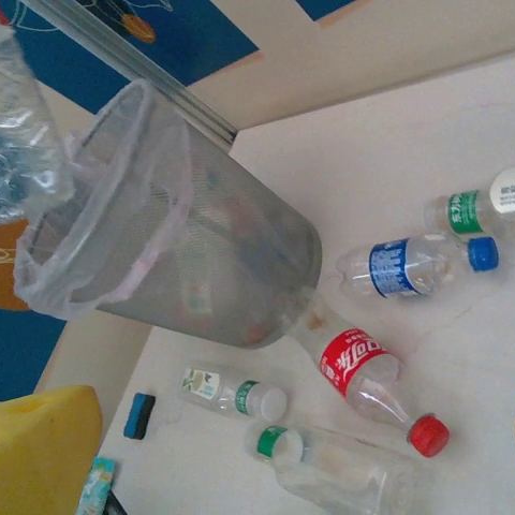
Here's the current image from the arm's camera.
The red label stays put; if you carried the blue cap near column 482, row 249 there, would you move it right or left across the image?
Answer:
left
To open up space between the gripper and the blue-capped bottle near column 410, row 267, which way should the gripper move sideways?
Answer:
left
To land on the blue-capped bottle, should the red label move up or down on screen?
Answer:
up
